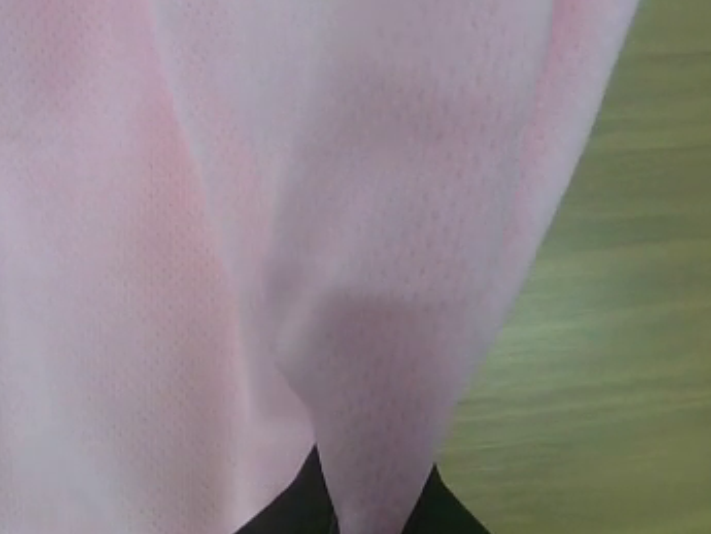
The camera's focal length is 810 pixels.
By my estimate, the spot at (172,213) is 16.6 cm from the camera.
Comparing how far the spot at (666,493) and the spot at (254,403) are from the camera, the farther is the spot at (666,493).
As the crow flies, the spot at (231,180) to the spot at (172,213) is 1.5 cm.
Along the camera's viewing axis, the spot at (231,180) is 16.1 cm out.
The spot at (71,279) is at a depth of 16.9 cm.
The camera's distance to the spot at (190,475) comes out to 17.7 cm.
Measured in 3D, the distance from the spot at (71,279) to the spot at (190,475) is 4.9 cm.
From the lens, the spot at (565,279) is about 18.8 cm away.
